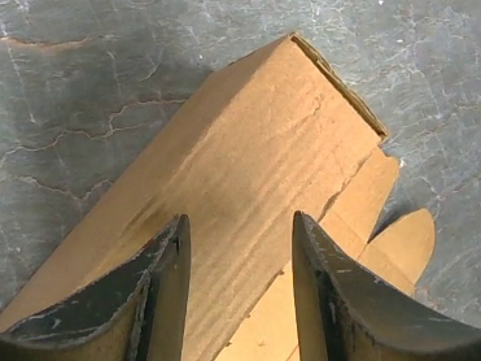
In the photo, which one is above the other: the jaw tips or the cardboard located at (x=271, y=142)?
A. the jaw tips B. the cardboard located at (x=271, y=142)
B

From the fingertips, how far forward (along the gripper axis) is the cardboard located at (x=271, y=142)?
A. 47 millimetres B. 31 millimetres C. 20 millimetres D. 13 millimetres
B

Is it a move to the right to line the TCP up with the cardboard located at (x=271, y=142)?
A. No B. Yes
B

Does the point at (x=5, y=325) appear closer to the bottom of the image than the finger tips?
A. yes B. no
A

